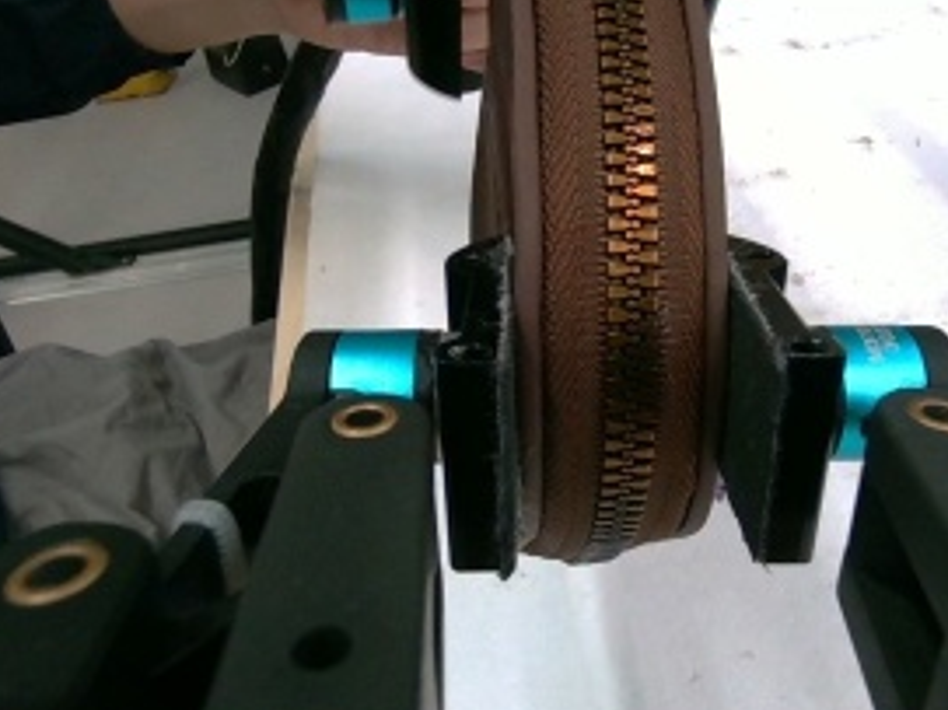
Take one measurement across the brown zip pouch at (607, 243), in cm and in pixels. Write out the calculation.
True size: about 2.7 cm
Endpoints: (512, 243), (725, 243)
Apparent size = 725 - 512 = 213 px
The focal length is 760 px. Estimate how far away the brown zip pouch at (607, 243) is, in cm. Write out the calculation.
Depth = focal length * true size / apparent size = 760 * 2.7 / 213 = 9.6 cm
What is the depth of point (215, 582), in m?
0.069
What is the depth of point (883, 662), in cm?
7.4
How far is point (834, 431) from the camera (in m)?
0.086
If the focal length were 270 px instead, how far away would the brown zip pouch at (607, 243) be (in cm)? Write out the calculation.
Depth = focal length * true size / apparent size = 270 * 2.7 / 213 = 3.4 cm
